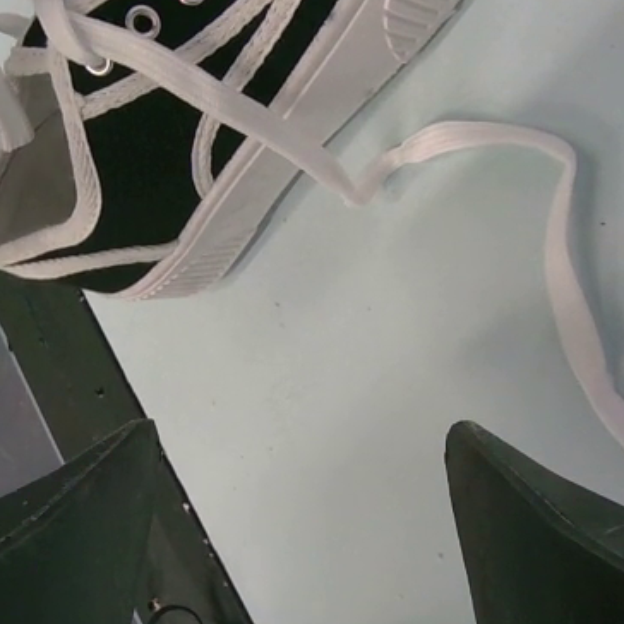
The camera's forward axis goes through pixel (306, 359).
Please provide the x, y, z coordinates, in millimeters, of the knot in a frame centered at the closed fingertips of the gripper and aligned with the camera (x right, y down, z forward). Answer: -63, -105, 19
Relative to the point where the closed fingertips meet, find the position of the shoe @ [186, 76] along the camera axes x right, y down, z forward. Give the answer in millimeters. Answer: -29, -88, 19
